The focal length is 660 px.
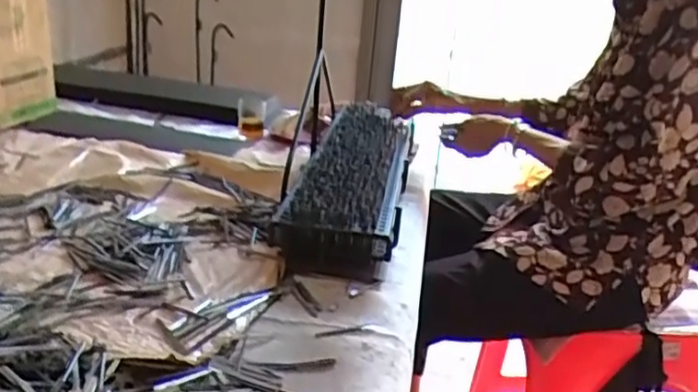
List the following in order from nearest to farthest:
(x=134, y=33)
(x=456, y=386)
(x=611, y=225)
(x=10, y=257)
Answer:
(x=10, y=257), (x=611, y=225), (x=456, y=386), (x=134, y=33)

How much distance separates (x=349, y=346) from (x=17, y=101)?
89.7 cm

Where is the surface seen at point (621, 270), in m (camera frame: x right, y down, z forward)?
(0.392, 0.107, 0.956)

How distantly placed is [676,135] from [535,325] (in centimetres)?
34.6

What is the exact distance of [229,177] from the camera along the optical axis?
1089 millimetres

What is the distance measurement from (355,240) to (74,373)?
1.160 feet

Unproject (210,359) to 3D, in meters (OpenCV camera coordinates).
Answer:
(-0.133, 0.157, 0.636)

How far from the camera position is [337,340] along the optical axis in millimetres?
683

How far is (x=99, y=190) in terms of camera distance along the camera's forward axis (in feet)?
3.33

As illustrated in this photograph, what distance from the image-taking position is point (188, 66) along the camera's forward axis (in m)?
2.04

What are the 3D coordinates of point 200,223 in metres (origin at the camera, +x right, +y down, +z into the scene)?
(-0.209, 0.038, 0.934)

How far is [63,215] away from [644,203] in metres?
0.80

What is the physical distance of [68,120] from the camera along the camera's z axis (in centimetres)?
137.0

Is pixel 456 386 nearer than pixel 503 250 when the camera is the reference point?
No

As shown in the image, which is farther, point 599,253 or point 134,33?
point 134,33

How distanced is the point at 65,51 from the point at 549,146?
1647 millimetres

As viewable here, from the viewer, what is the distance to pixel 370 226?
2.635ft

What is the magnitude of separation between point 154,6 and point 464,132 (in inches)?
45.44

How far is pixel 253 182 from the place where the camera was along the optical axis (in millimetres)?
1078

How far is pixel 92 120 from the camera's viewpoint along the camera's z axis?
1386 millimetres

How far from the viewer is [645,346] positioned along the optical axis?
40.24 inches

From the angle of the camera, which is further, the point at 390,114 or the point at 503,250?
the point at 390,114

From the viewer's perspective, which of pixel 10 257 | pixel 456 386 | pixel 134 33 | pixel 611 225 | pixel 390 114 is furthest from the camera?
pixel 134 33
